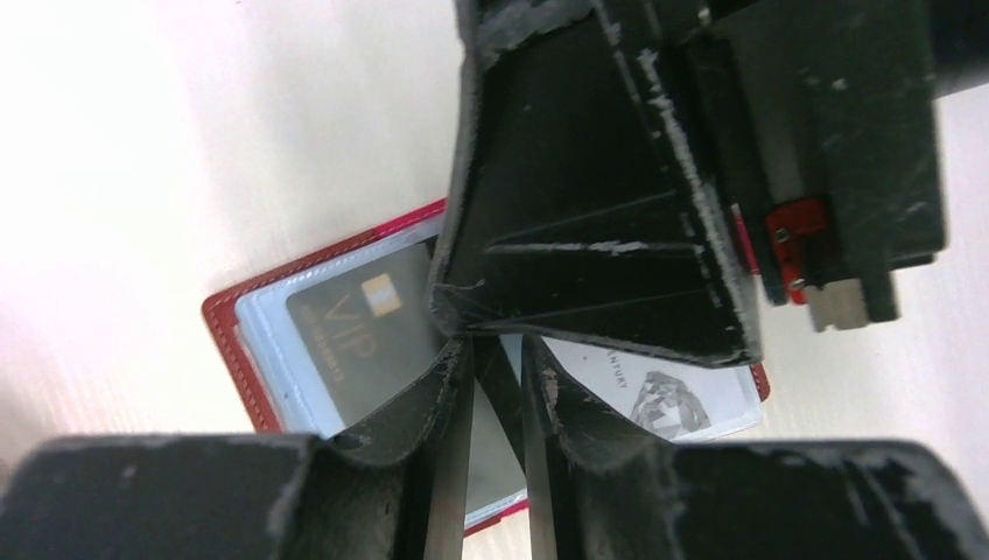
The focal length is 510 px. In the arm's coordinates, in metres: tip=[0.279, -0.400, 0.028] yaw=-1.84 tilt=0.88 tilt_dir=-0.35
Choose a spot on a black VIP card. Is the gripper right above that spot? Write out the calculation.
Black VIP card: at (372, 338)
Where the gripper would land: (491, 338)
Offset right in the picture ≈ -0.037 m
Offset up in the picture ≈ 0.001 m
Picture right, in the arm's axes = (cos(yaw), sin(yaw)) = (cos(-1.84), sin(-1.84)) = (-0.266, -0.964)
Picture up, in the arm's axes = (-sin(yaw), cos(yaw)) = (0.964, -0.266)
Move = offset right × picture right + offset up × picture up = -0.037 × (-0.266, -0.964) + 0.001 × (0.964, -0.266) = (0.011, 0.035) m
New position = tip + move = (0.279, -0.400) + (0.011, 0.035) = (0.290, -0.365) m
Length of the move = √(0.011² + 0.035²) = 0.037 m
Lined up (within 0.02 m)? 0.037 ≥ 0.02, so no
